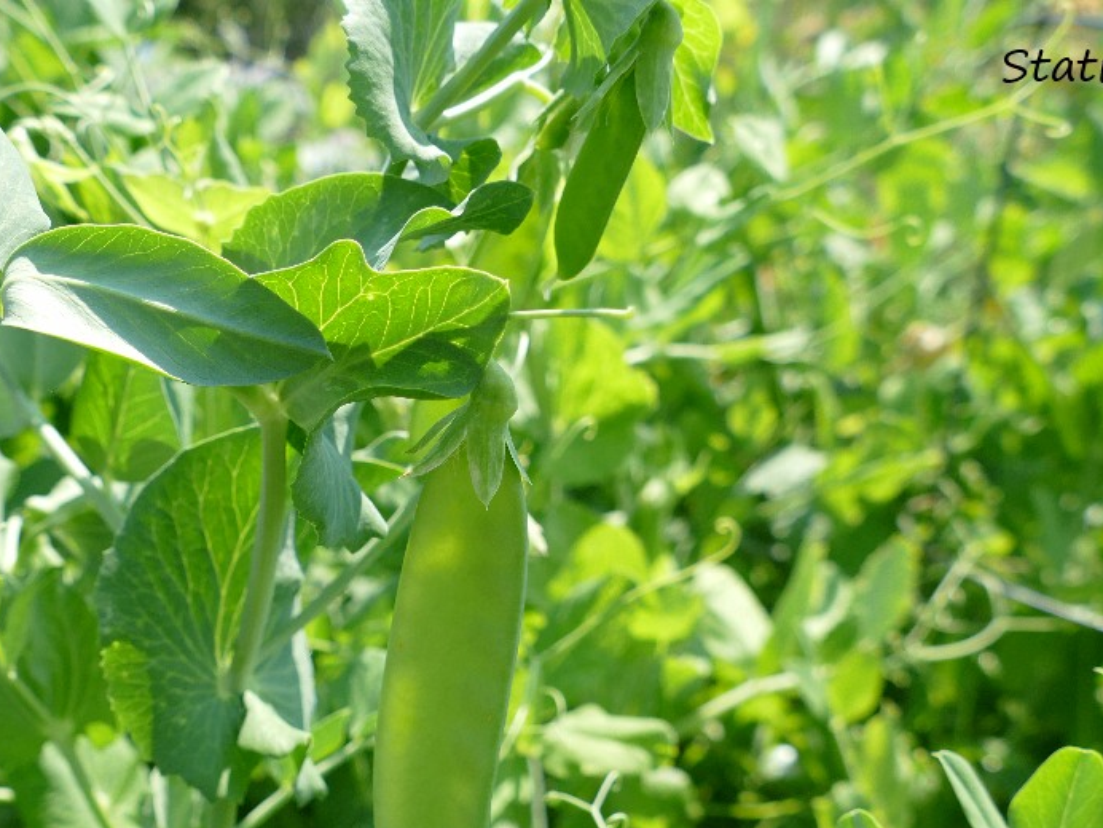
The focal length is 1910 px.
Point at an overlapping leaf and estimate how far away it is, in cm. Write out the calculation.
Position in the image: (389, 329)
Edge pixels: (257, 281), (507, 321)
Size in pixels = sqrt((507 - 257)^2 + (321 - 281)^2) = 253 px
Actual size: about 3.7 cm
Depth = focal length * actual size / size in pixels = 1910 * 3.7 / 253 = 27.9 cm
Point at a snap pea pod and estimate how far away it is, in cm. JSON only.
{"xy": [448, 699], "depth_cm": 29.4}
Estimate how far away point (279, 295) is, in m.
0.273
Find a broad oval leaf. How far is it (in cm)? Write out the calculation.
Position in the image: (158, 305)
Edge pixels: (8, 265), (327, 353)
Size in pixels = sqrt((327 - 8)^2 + (353 - 265)^2) = 331 px
Actual size: about 4.7 cm
Depth = focal length * actual size / size in pixels = 1910 * 4.7 / 331 = 27.1 cm
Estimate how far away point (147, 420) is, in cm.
39.1
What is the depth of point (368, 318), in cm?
27.5
